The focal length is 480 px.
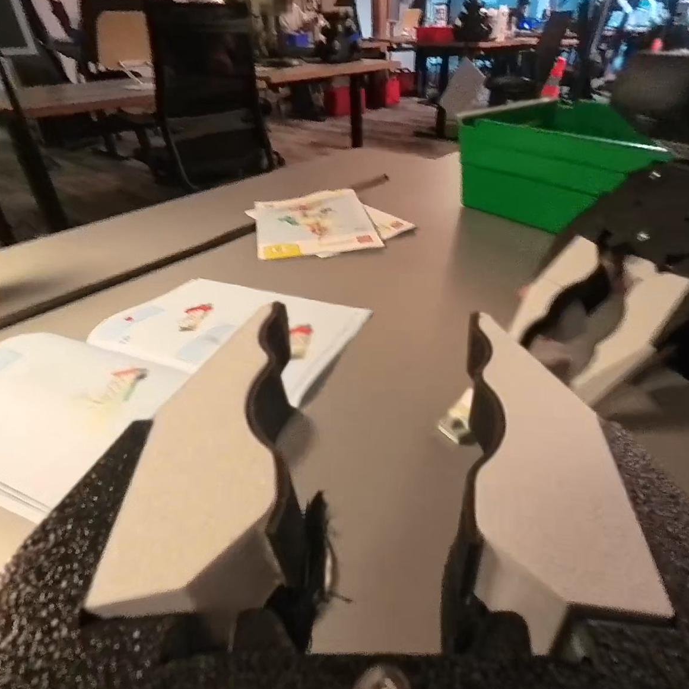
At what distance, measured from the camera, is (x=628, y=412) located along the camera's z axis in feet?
0.91

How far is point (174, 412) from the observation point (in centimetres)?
9.5

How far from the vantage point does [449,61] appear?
4.59 m

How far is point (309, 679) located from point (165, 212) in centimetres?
64.0

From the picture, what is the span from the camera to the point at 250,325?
0.405 ft

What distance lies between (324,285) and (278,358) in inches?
12.57

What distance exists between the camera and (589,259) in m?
0.28

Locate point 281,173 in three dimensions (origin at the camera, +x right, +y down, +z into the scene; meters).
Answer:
(-0.092, -0.263, 0.754)

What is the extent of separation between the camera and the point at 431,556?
206 mm

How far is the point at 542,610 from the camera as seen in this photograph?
0.201 ft

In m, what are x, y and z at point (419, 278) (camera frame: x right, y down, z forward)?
(0.071, -0.061, 0.437)

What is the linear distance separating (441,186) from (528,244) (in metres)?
0.22

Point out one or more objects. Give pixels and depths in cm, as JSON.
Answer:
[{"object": "green bin", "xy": [546, 176], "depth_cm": 49.0}, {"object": "assembly", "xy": [454, 420], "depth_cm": 27.2}, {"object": "table", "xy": [412, 263], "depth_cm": 46.3}]

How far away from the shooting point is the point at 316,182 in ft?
2.31
